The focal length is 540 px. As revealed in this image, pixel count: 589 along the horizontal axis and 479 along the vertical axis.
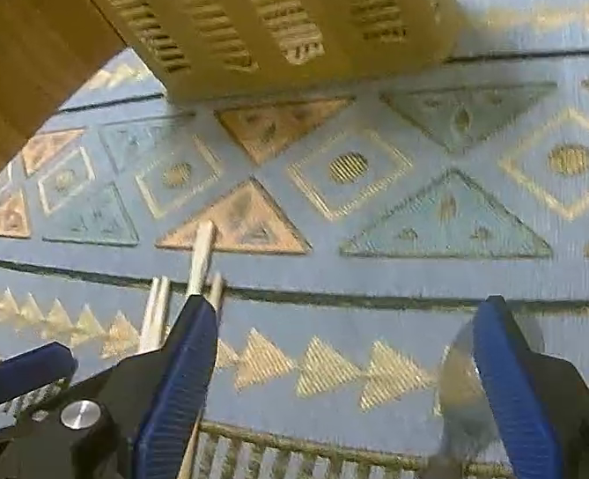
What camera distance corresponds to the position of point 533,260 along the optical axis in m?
0.193

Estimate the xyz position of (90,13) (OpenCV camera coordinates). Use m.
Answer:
(-0.371, -0.386, 0.851)

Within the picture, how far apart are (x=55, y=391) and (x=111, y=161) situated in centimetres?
14.9

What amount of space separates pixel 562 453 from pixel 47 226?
33.0cm

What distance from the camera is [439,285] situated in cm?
20.6

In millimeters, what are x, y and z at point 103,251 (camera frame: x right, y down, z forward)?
(-108, 8, 295)

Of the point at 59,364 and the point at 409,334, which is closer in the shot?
the point at 409,334

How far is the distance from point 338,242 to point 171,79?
163 millimetres

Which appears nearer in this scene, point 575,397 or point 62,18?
point 575,397

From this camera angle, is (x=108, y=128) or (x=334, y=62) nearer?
(x=334, y=62)

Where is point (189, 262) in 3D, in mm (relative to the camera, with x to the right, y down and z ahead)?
(-52, 12, 264)

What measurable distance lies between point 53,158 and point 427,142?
0.889 ft

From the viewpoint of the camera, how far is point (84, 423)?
0.258 ft

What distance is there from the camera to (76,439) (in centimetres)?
7.5

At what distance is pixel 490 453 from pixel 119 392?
13.2 centimetres

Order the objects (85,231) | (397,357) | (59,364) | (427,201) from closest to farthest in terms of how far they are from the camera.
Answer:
(397,357) → (427,201) → (59,364) → (85,231)

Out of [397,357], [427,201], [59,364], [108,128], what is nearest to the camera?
[397,357]

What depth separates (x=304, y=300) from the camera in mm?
228

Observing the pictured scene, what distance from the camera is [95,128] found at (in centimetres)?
36.2

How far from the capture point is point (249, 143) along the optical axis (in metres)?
0.288

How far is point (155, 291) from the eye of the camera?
26.2 cm

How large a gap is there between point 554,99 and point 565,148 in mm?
29

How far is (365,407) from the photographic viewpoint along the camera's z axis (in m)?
0.194
